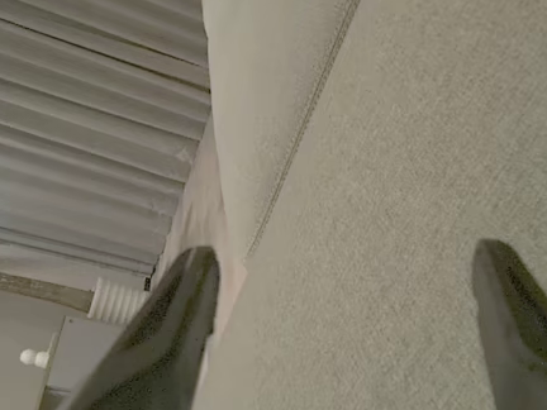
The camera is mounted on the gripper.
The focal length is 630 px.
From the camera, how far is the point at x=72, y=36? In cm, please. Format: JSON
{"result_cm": 369.8}

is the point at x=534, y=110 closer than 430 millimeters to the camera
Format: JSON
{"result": true}

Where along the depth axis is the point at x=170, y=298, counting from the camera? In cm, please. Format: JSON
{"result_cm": 9.7}

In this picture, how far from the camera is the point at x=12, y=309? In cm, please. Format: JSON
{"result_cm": 367.4}

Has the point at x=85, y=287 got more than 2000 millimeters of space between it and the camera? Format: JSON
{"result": true}

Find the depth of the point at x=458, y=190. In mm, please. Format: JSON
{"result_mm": 207}

